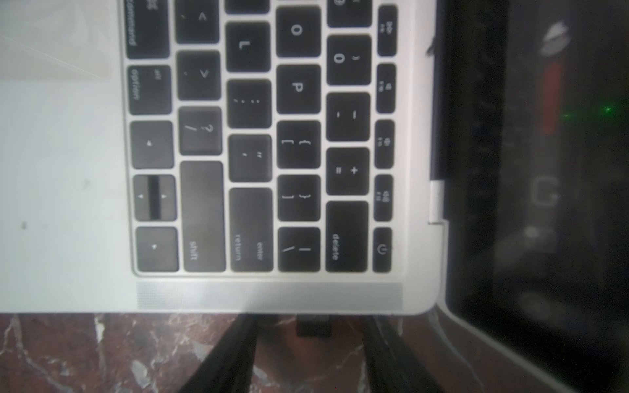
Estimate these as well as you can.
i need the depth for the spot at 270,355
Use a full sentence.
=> The camera sees the spot at 270,355 at a depth of 98 millimetres.
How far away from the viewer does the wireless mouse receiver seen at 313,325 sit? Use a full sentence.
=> The scene depth at the wireless mouse receiver seen at 313,325 is 89 millimetres.
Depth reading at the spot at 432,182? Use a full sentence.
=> The range from the camera to the spot at 432,182 is 82 millimetres.
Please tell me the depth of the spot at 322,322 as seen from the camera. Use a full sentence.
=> Along the camera's viewing axis, the spot at 322,322 is 89 millimetres out.
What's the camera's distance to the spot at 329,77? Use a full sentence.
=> Looking through the camera, the spot at 329,77 is about 81 millimetres away.
